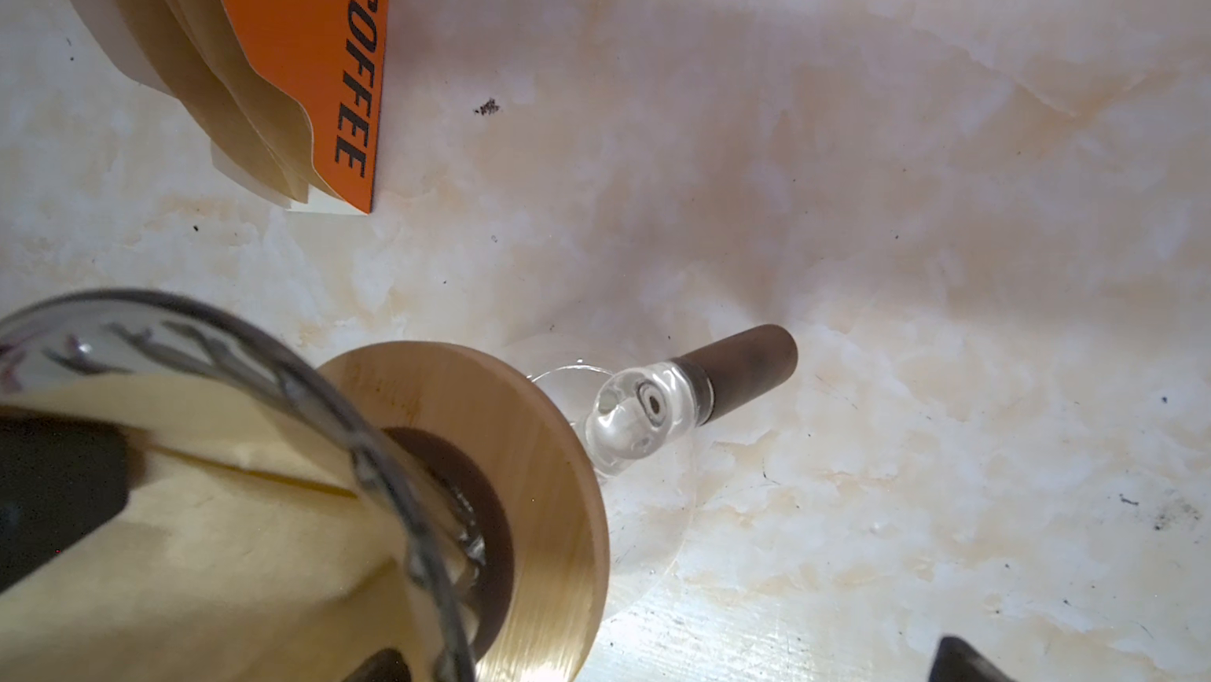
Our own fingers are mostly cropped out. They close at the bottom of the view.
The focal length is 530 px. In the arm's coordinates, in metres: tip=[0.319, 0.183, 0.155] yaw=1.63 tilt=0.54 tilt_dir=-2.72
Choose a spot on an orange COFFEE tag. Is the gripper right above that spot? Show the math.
Orange COFFEE tag: at (302, 60)
Spot straight below the gripper: (730, 501)
Offset right in the picture ≈ -0.166 m
Offset up in the picture ≈ 0.171 m
Picture right, in the arm's axes = (cos(yaw), sin(yaw)) = (cos(1.63), sin(1.63)) = (-0.059, 0.998)
Picture up, in the arm's axes = (-sin(yaw), cos(yaw)) = (-0.998, -0.059)
Move = offset right × picture right + offset up × picture up = -0.166 × (-0.059, 0.998) + 0.171 × (-0.998, -0.059) = (-0.161, -0.176) m
New position = tip + move = (0.319, 0.183) + (-0.161, -0.176) = (0.158, 0.007) m
Distance to move = √((-0.161)² + (-0.176)²) = 0.239 m
Lined up (within 0.02 m)? 0.239 ≥ 0.02, so no
